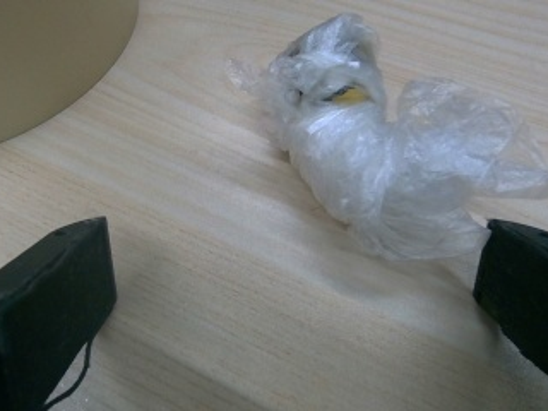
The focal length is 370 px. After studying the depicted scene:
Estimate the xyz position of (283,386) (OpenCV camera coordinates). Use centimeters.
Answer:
(0.2, 4.3, 8.8)

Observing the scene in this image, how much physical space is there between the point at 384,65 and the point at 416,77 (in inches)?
0.48

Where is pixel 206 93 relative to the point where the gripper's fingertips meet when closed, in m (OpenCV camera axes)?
(-0.028, -0.045, 0.015)

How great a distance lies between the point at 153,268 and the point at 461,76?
123 mm

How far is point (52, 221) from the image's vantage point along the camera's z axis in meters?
0.105

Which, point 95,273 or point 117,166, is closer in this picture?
point 95,273

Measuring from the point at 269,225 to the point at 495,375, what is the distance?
6.6 centimetres

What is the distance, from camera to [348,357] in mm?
91

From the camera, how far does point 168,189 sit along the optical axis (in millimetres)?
110

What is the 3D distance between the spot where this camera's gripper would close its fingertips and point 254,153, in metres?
0.026

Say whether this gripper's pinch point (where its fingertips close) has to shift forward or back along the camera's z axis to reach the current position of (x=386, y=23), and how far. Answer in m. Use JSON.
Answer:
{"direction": "forward", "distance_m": 0.034}

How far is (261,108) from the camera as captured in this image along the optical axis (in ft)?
0.410

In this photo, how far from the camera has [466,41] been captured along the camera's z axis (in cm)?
14.3

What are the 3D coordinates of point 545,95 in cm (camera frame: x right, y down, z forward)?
(9.4, -3.8, 13.1)

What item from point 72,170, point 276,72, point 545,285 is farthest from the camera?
point 72,170

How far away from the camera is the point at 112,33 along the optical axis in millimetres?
129

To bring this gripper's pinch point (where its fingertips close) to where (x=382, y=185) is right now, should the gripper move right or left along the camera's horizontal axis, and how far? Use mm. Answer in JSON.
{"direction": "right", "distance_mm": 18}

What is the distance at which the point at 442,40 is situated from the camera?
14.3cm

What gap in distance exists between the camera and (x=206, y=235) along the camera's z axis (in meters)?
0.104

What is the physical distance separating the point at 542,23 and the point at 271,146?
12.2 centimetres

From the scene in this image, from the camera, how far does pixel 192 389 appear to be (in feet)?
0.284

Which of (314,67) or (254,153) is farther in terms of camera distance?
(254,153)

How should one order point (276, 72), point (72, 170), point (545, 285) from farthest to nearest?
1. point (72, 170)
2. point (276, 72)
3. point (545, 285)

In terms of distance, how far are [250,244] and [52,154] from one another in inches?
2.76

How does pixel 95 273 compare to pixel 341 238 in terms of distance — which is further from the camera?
pixel 341 238

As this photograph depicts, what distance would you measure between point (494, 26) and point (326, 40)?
0.098 metres

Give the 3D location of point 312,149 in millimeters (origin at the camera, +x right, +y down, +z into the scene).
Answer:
(8, -12, 83)
